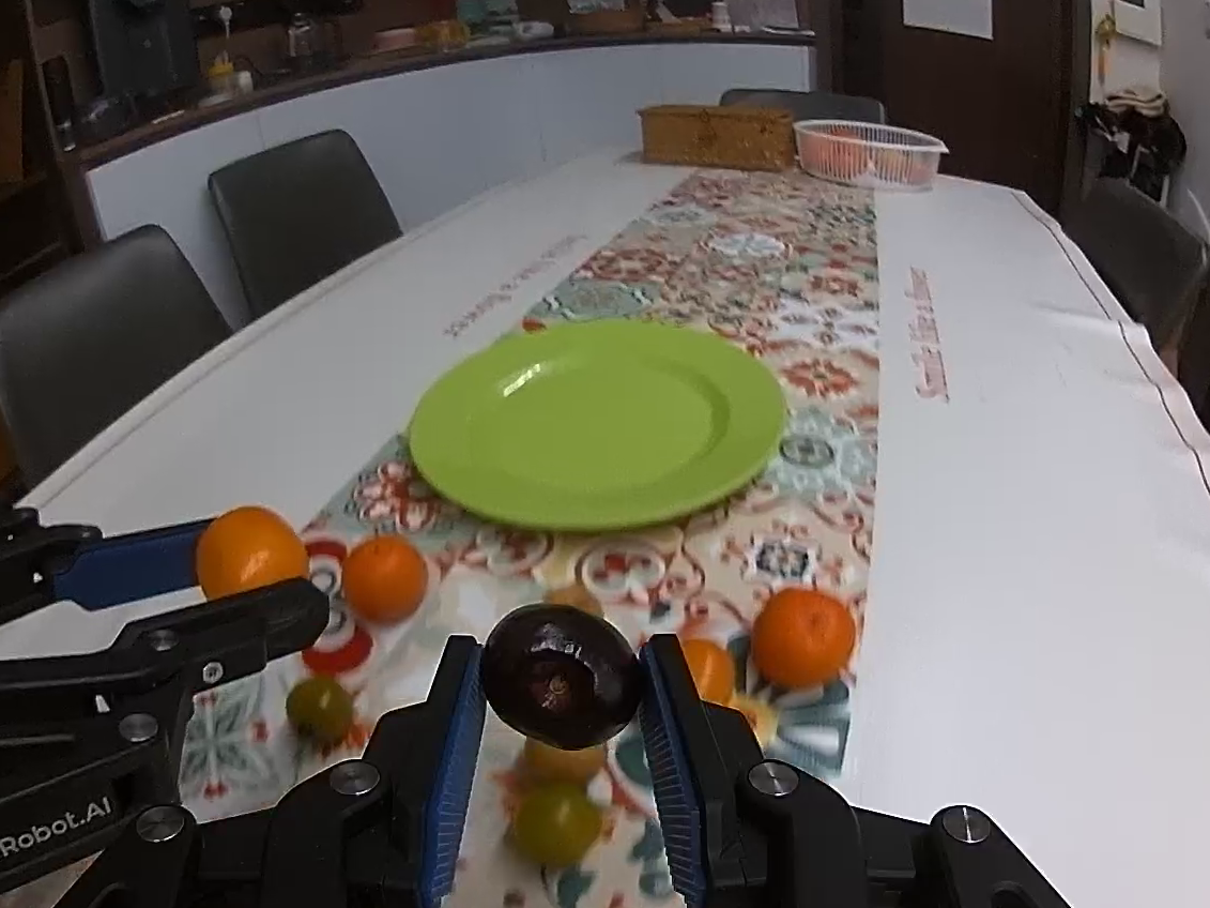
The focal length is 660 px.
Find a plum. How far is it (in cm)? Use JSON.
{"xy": [563, 680], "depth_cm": 11.2}
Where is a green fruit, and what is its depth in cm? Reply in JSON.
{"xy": [552, 820], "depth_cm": 18.9}
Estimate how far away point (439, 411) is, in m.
0.404
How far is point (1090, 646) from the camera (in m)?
0.224
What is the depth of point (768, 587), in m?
0.286
